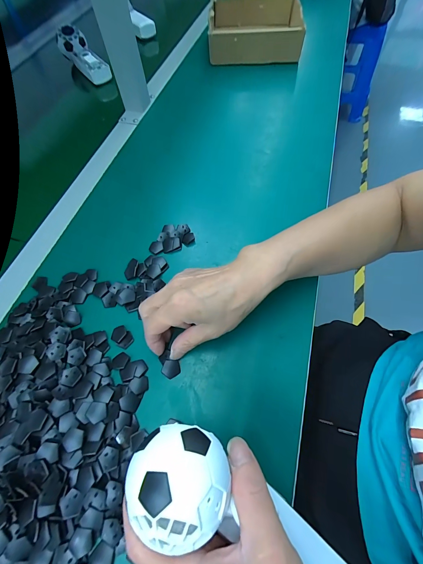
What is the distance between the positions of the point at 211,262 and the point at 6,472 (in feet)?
0.906

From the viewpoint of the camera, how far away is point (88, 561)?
0.201 meters

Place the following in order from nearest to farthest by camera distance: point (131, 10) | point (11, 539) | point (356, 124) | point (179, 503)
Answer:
point (179, 503) → point (11, 539) → point (131, 10) → point (356, 124)

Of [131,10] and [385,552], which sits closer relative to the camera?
[385,552]

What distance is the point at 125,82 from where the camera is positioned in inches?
18.33

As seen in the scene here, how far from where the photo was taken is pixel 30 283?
32.2 centimetres

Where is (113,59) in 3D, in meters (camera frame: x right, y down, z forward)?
(-0.165, -0.377, 0.433)

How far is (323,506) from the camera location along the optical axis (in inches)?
10.97

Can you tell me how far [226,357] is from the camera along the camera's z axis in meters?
0.275

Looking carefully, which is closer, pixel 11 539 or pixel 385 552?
pixel 11 539

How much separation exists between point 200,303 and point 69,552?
0.222 metres

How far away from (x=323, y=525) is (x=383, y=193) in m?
0.356

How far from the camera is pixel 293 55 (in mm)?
573

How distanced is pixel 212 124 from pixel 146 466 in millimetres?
582

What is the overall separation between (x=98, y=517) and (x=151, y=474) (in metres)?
0.127

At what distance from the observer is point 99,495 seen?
0.215 m

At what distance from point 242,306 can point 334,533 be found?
0.261 m

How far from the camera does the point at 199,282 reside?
239 millimetres

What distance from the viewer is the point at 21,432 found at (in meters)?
0.233

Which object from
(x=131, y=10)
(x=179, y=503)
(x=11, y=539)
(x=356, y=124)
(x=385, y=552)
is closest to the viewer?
(x=179, y=503)

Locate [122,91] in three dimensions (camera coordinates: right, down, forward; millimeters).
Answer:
(-165, -354, 476)

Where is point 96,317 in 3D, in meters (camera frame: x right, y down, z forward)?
(-0.133, 0.041, 0.298)
